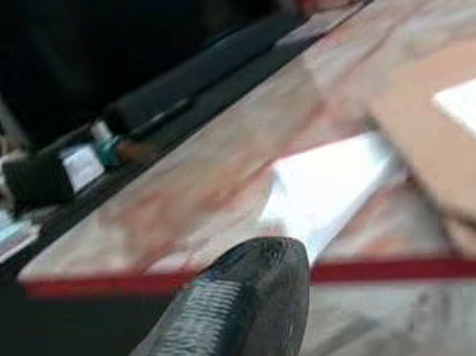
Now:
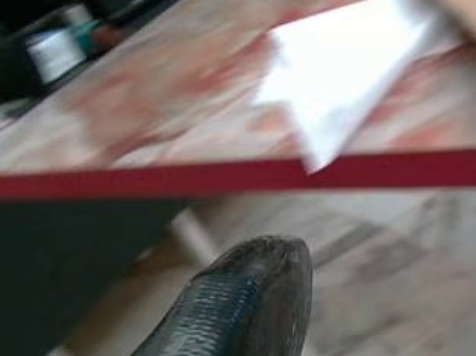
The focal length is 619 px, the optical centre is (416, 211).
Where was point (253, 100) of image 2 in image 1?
[259, 217]
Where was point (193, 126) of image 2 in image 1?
[212, 237]
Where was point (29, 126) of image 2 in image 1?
[78, 237]
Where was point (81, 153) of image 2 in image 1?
[122, 260]
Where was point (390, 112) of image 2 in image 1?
[355, 229]
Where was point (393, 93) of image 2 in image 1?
[359, 214]
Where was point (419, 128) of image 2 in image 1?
[374, 241]
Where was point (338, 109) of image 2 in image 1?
[319, 227]
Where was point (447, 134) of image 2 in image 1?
[392, 245]
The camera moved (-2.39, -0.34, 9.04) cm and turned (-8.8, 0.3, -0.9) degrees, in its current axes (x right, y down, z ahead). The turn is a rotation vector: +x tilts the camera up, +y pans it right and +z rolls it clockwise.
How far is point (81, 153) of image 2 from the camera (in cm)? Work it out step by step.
In image 1: (122, 260)
Lens distortion: small
With the camera's turn undone = (122, 260) rotated by (8.8, -0.3, 0.9) degrees = (118, 160)
Disparity in x = 118 - 81 = 37 px
Pixels from centre = 118 - 416 = -298 px
Depth = (focal length × move right - pixels from centre × move ahead) / disparity = (619 × (-2.39) - (-298) × 9.04) / 37 = (-1479.41 - (-2693.92)) / 37 = 1214.51 / 37 = 32.8 cm
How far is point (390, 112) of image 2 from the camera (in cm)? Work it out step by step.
In image 1: (355, 229)
Lens distortion: small
With the camera's turn undone = (355, 229) rotated by (8.8, -0.3, 0.9) degrees = (352, 133)
Disparity in x = 352 - 390 = -38 px
Pixels from centre = 352 - 416 = -64 px
Depth = (focal length × move right - pixels from centre × move ahead) / disparity = (619 × (-2.39) - (-64) × 9.04) / (-38) = (-1479.41 - (-578.56)) / (-38) = -900.85 / (-38) = 23.7 cm
